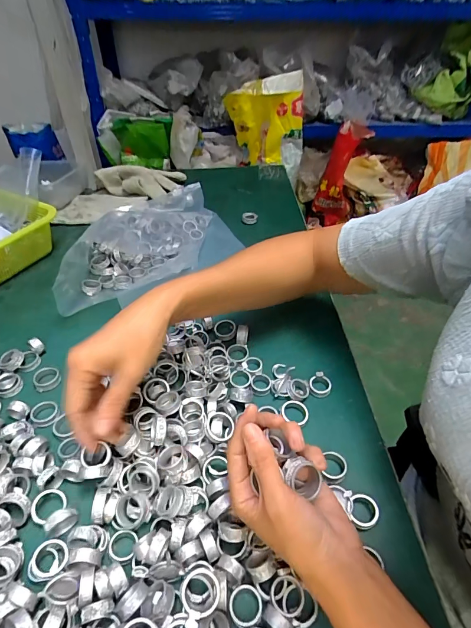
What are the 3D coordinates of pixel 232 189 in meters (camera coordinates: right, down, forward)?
(-0.007, -0.272, 0.775)

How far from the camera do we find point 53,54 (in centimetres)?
63.9

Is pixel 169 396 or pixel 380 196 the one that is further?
pixel 380 196

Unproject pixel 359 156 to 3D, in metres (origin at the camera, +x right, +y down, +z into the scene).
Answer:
(0.628, -0.802, 1.801)

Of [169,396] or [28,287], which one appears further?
[28,287]

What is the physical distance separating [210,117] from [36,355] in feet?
5.38

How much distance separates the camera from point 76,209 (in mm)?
699

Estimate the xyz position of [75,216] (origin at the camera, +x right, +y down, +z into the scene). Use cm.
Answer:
(-30.7, -18.7, 68.2)

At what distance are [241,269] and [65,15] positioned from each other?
0.69 m

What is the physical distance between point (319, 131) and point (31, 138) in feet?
5.32

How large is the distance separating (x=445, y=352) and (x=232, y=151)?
65.33 inches

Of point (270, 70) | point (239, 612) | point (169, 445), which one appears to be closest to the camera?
point (239, 612)

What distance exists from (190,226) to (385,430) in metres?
1.07

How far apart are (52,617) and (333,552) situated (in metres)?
0.19

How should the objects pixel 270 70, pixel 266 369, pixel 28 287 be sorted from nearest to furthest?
1. pixel 266 369
2. pixel 28 287
3. pixel 270 70

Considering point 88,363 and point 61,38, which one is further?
point 61,38

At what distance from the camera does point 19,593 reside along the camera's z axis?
0.815ft

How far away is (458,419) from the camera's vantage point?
0.24m

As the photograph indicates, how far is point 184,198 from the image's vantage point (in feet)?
2.32

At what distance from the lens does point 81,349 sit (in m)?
0.27

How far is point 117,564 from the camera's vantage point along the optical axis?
0.27 meters

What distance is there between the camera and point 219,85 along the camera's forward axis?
168.6 centimetres

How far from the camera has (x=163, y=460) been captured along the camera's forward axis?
0.32 metres
